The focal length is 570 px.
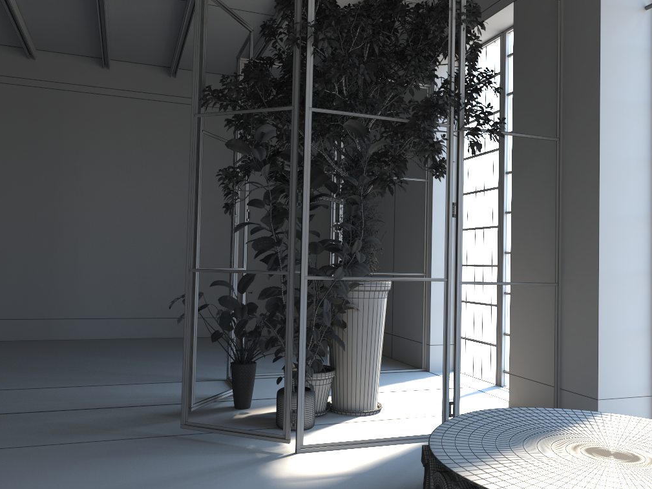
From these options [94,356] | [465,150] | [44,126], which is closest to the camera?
[465,150]

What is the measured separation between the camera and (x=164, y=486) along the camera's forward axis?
3117 mm

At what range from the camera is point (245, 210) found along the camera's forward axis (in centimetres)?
524

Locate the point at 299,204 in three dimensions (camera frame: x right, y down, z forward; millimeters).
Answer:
(-174, -264, 3770)

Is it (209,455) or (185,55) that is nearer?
(209,455)

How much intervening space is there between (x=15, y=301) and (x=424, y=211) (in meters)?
6.05

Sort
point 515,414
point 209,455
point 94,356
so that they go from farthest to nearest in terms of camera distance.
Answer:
point 94,356 > point 209,455 > point 515,414

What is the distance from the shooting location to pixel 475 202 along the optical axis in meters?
6.56

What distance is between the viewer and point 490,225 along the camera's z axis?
626cm

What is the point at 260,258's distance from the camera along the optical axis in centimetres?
962

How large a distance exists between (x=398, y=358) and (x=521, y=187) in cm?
327

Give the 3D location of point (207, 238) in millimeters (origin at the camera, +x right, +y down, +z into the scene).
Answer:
(-1927, -105, 9342)

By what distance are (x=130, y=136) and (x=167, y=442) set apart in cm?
626

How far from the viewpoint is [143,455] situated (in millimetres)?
3594

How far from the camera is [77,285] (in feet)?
28.5

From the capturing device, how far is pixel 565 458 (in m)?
2.60

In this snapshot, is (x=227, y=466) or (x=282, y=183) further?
(x=282, y=183)

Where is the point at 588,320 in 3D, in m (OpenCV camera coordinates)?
(1.91, 0.55, 4.16)

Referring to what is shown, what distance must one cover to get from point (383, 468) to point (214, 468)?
1008 millimetres

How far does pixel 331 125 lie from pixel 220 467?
2.51 m

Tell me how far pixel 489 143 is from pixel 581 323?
2714 mm

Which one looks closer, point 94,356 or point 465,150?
point 465,150

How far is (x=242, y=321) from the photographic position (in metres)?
4.07
